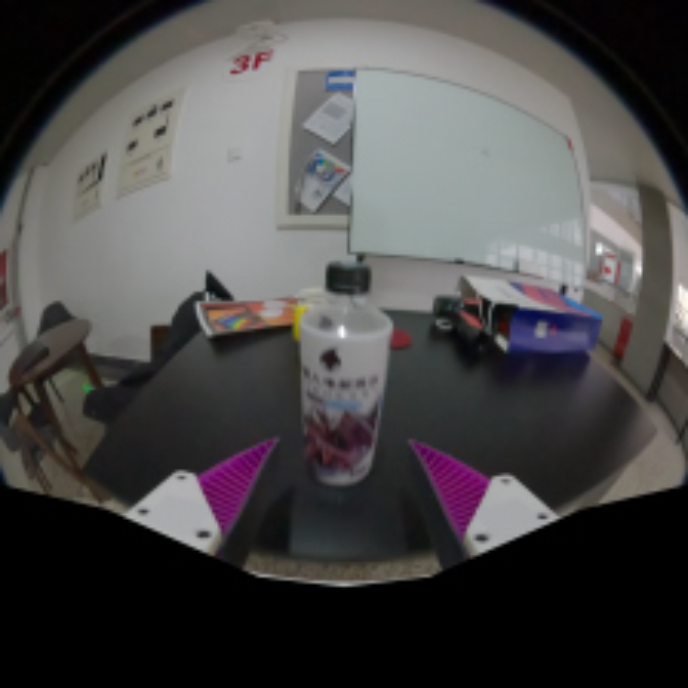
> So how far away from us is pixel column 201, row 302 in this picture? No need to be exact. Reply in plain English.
Pixel column 201, row 302 sits about 59 centimetres away.
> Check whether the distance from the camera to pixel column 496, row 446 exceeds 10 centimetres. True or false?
true
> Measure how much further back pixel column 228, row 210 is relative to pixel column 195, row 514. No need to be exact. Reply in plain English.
About 116 centimetres.
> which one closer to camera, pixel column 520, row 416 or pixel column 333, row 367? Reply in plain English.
Pixel column 333, row 367.
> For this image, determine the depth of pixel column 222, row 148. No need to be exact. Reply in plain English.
The camera is 107 centimetres from pixel column 222, row 148.
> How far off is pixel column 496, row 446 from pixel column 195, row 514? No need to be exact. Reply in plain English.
About 31 centimetres, straight-line.
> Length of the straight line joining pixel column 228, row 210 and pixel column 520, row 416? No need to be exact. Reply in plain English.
Just about 151 centimetres.
